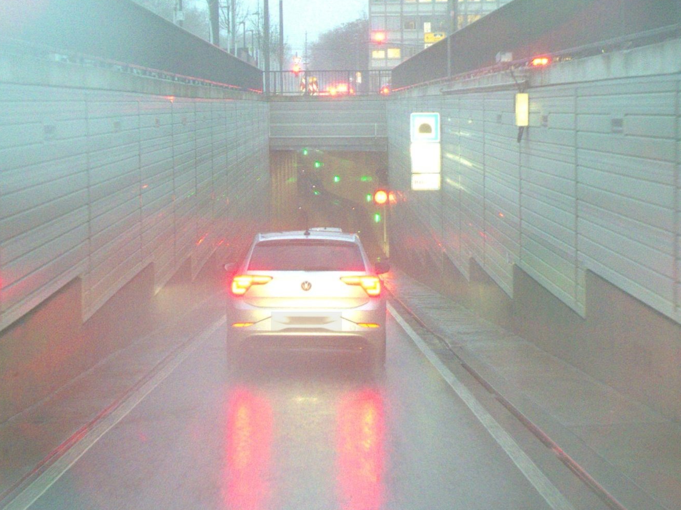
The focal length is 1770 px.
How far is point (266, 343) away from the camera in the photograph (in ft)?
58.2

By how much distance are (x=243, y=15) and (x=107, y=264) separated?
64.5 ft

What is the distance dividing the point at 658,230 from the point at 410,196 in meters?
23.5

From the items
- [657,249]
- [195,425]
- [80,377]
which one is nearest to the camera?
[657,249]

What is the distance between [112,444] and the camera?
37.6 feet

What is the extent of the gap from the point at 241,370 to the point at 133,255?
3289mm

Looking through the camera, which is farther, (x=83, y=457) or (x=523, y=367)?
(x=523, y=367)

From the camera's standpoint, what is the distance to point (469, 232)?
122 feet

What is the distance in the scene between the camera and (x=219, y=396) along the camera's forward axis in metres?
17.7

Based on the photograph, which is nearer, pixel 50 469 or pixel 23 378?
pixel 50 469

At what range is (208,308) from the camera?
17682mm

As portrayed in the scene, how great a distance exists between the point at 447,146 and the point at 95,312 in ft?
68.6

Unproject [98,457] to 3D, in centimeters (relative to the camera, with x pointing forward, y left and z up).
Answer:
(1079, 148, -123)

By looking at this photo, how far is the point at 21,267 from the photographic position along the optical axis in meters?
12.9

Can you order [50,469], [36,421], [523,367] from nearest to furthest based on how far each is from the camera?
1. [50,469]
2. [36,421]
3. [523,367]

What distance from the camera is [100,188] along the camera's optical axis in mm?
17311

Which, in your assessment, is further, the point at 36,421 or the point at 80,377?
the point at 80,377

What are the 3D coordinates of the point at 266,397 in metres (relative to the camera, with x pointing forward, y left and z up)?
(17.75, 0.74, -1.42)

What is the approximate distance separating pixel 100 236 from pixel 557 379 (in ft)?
68.5

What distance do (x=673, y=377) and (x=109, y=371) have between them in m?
5.89

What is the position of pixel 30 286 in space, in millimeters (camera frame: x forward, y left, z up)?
(13287, 2336, -232)

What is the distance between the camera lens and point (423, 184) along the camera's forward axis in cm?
3726

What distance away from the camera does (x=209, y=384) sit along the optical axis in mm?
17720
